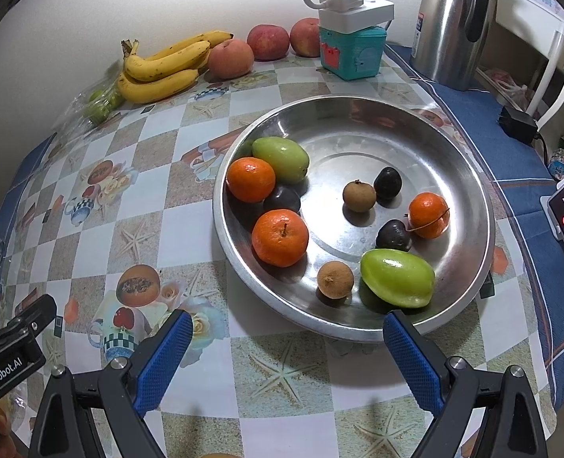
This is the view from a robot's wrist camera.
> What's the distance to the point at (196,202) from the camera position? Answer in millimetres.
about 223 millimetres
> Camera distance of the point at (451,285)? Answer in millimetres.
about 145 millimetres
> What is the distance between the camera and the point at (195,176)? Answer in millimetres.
about 237 millimetres
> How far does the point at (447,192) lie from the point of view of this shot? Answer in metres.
about 0.195 metres
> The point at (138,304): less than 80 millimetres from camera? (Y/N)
N
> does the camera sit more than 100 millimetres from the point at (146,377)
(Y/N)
N
